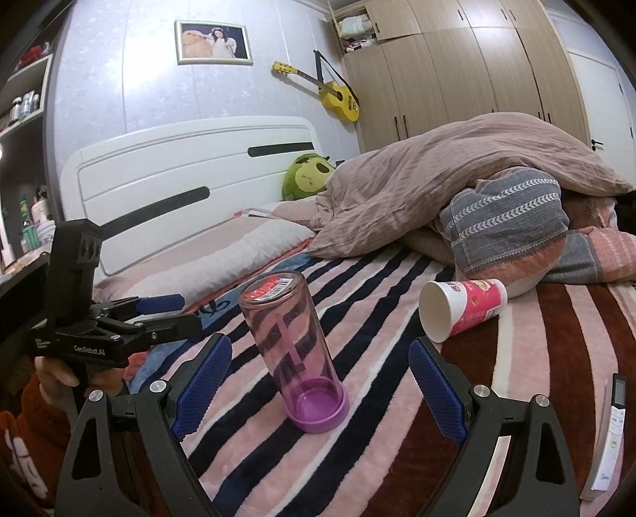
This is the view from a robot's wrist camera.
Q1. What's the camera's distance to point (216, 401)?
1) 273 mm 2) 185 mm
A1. 1

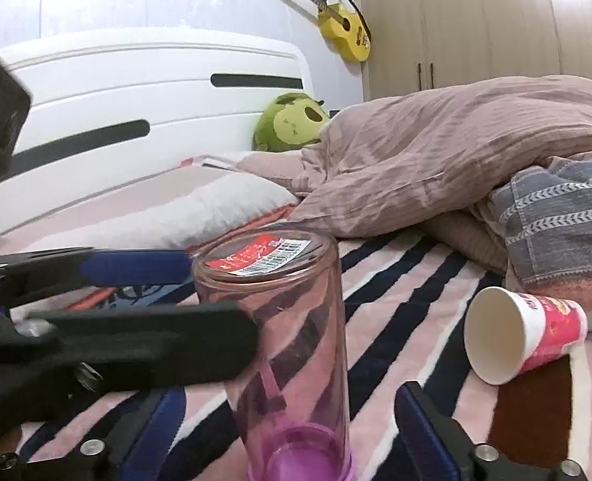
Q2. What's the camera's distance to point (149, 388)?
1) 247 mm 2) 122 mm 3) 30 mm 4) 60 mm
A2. 4

